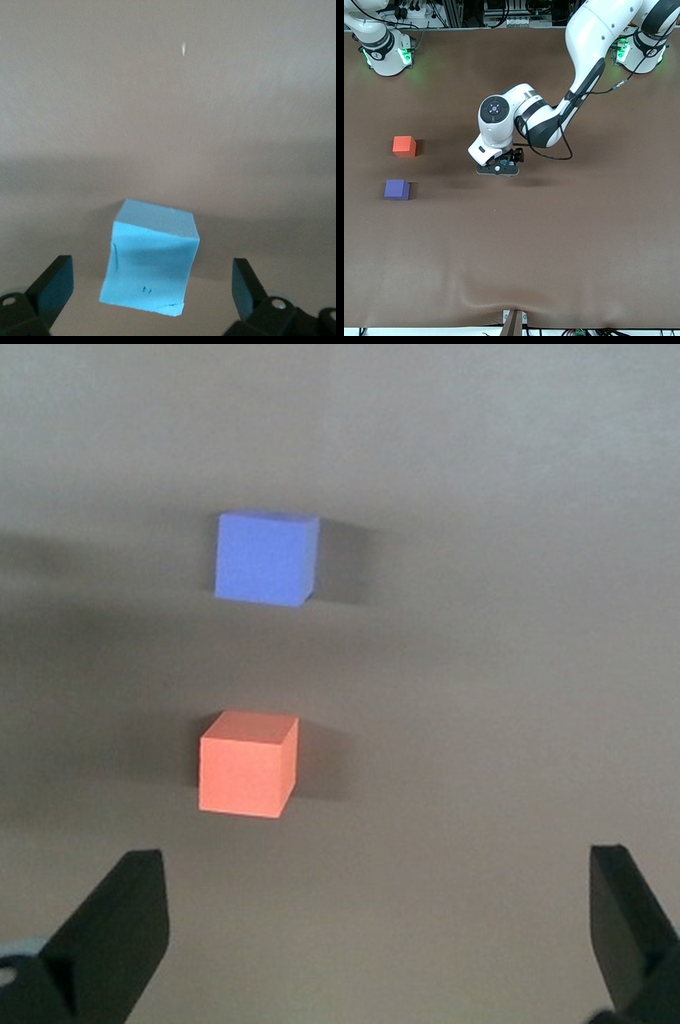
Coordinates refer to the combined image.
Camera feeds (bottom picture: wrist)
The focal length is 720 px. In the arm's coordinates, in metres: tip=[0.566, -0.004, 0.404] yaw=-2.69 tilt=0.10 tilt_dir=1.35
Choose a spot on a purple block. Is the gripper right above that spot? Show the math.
Purple block: pixel (268, 558)
Going straight down, the gripper lands at: (439, 576)
Gap right in the image: about -0.118 m
Gap up in the image: about 0.023 m
Image right, in the arm's axes = (cos(yaw), sin(yaw)) = (cos(-2.69), sin(-2.69)) = (-0.900, -0.436)
Image up, in the arm's axes = (-sin(yaw), cos(yaw)) = (0.436, -0.900)
Move = gap right * image right + gap up * image up = -0.118 * (-0.900, -0.436) + 0.023 * (0.436, -0.900) = (0.116, 0.031) m
New position = tip + move = (0.566, -0.004) + (0.116, 0.031) = (0.682, 0.027) m
Length of the move = sqrt(0.116^2 + 0.031^2) = 0.120 m
Lined up (within 0.02 m)? 0.120 >= 0.02, so no
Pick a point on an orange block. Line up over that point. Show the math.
Orange block: pixel (249, 761)
Going straight down, the gripper lands at: (439, 576)
Gap right in the image: about -0.142 m
Gap up in the image: about -0.131 m
Image right, in the arm's axes = (cos(yaw), sin(yaw)) = (cos(-2.69), sin(-2.69)) = (-0.900, -0.436)
Image up, in the arm's axes = (-sin(yaw), cos(yaw)) = (0.436, -0.900)
Move = gap right * image right + gap up * image up = -0.142 * (-0.900, -0.436) + (-0.131) * (0.436, -0.900) = (0.071, 0.180) m
New position = tip + move = (0.566, -0.004) + (0.071, 0.180) = (0.637, 0.176) m
Length of the move = sqrt(0.071^2 + 0.180^2) = 0.193 m
Lined up already (within 0.02 m)? 0.193 >= 0.02, so no
